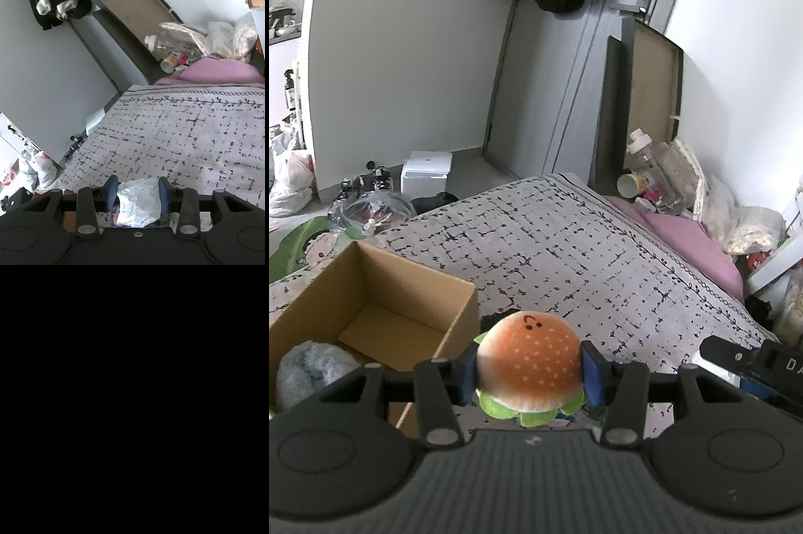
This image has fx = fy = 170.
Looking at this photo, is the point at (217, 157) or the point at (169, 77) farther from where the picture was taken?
The point at (169, 77).

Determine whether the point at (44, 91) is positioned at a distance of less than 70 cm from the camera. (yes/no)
No.

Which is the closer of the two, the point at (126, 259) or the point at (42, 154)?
The point at (126, 259).

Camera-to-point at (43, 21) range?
97.2 cm.

